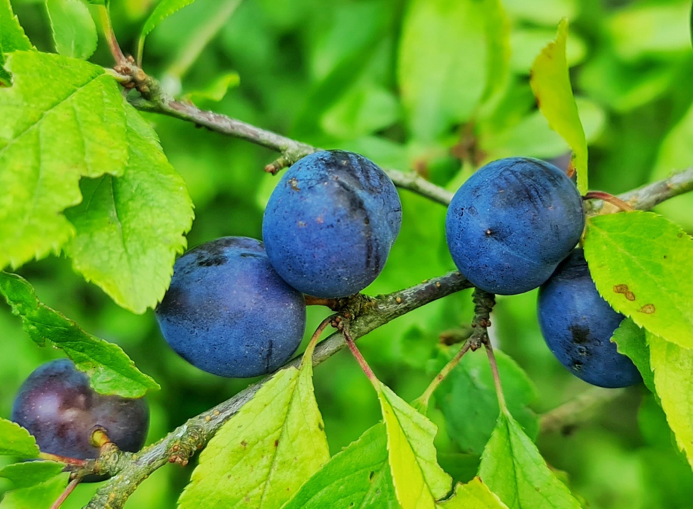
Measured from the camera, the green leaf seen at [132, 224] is 9.8 cm away.
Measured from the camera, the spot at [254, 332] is 10.9 cm away.
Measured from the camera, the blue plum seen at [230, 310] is 10.9 cm away.
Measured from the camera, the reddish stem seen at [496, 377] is 11.7 cm away.
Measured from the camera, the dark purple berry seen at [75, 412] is 11.8 cm away.
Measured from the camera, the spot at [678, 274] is 10.1 cm away.
